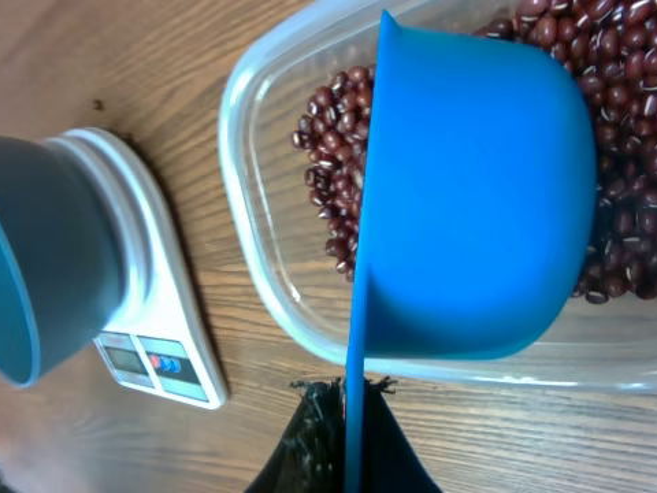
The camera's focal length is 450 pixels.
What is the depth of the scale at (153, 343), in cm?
34.3
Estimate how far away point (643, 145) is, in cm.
12.0
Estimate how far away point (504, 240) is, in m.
0.099
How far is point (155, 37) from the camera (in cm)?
27.3
